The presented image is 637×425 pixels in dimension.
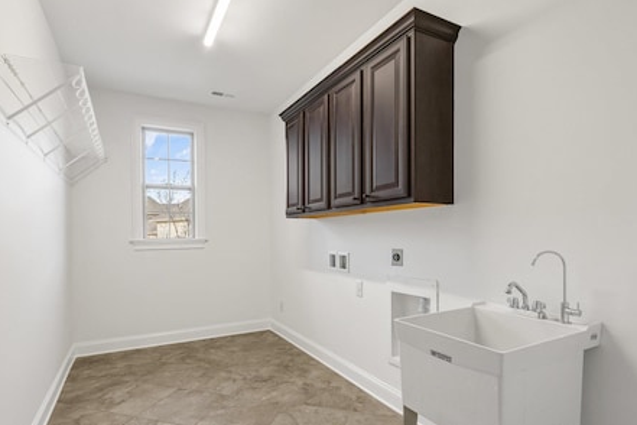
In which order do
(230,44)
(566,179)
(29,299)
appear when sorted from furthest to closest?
(230,44) → (29,299) → (566,179)

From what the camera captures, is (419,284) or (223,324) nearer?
(419,284)

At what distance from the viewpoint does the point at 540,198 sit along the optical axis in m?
1.76

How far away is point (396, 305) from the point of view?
8.64 feet

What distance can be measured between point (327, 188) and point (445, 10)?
1.33m

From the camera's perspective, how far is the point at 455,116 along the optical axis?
2.19 meters

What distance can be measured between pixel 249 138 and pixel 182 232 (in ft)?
4.70

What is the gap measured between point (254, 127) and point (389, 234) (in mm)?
2748

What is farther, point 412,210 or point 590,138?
point 412,210

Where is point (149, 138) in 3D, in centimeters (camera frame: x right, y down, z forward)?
(-196, -84, 425)

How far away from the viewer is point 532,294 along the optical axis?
5.77ft

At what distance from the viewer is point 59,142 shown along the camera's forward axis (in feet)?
8.98

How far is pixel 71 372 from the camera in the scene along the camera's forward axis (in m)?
3.21

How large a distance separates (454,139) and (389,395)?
1.79 metres

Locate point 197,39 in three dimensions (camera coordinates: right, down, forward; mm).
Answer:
(-976, -1365, 3005)

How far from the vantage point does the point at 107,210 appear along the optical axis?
390 centimetres

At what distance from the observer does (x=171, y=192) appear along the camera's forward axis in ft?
14.2

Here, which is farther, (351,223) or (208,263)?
(208,263)

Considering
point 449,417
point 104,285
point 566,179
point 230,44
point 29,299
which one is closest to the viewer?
point 449,417

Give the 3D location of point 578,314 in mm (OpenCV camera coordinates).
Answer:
(1094, 436, 1561)

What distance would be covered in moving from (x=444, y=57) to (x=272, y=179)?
2.90 metres

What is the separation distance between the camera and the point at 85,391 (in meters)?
2.81

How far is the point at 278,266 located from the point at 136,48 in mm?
2664
